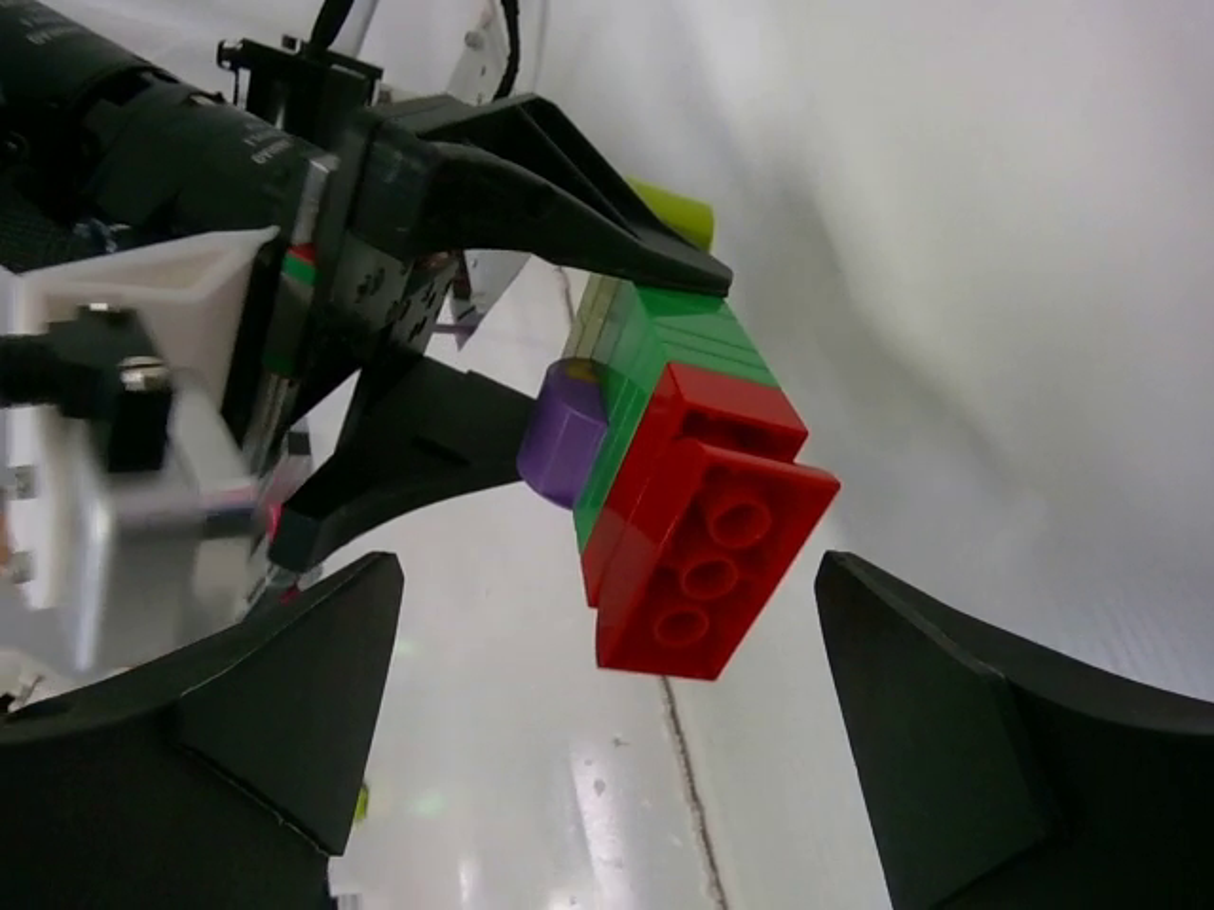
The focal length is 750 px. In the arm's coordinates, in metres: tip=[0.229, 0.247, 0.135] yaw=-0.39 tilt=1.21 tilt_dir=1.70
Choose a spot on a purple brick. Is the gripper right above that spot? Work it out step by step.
Purple brick: pixel (566, 431)
Going straight down, the gripper lands at: (679, 569)
Error right in the image ~ -0.053 m
Error up in the image ~ 0.036 m
Image right, in the arm's axes = (cos(yaw), sin(yaw)) = (cos(-0.39), sin(-0.39)) = (0.925, -0.380)
Image up, in the arm's axes = (-sin(yaw), cos(yaw)) = (0.380, 0.925)
Move = error right * image right + error up * image up = -0.053 * (0.925, -0.380) + 0.036 * (0.380, 0.925) = (-0.035, 0.053) m
New position = tip + move = (0.229, 0.247) + (-0.035, 0.053) = (0.194, 0.300) m
Distance to move = sqrt((-0.035)**2 + 0.053**2) = 0.064 m
Lined up (within 0.02 m)? 0.064 >= 0.02, so no
